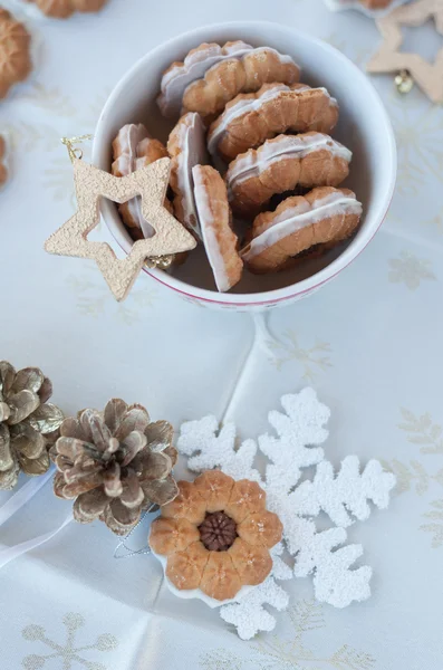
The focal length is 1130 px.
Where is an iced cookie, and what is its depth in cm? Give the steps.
Position in the image: (221, 76)
Edge pixels: (160, 94), (290, 58)
Apparent size = sqrt((290 - 160)^2 + (94 - 58)^2) = 135 px
Actual size: about 6.4 cm
Depth = focal length * actual size / apparent size = 1130 * 6.4 / 135 = 53.6 cm
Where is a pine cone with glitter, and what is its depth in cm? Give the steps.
Position in the image: (114, 465)
Edge pixels: (74, 503), (166, 421)
Apparent size = sqrt((166 - 74)^2 + (503 - 421)^2) = 123 px
Actual size: about 5.7 cm
Depth = focal length * actual size / apparent size = 1130 * 5.7 / 123 = 52.4 cm
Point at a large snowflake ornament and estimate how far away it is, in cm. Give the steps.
Position in the image: (296, 504)
Edge pixels: (269, 414), (331, 604)
Apparent size = sqrt((331 - 269)^2 + (604 - 414)^2) = 200 px
Actual size: about 10.1 cm
Depth = focal length * actual size / apparent size = 1130 * 10.1 / 200 = 57.1 cm
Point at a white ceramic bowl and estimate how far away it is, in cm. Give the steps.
Position in the image: (349, 131)
Edge pixels: (117, 84), (383, 218)
Apparent size = sqrt((383 - 117)^2 + (218 - 84)^2) = 298 px
Actual size: about 14.4 cm
Depth = focal length * actual size / apparent size = 1130 * 14.4 / 298 = 54.6 cm
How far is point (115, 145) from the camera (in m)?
0.53
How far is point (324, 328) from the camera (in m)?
0.59
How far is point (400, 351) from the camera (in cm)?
59.3
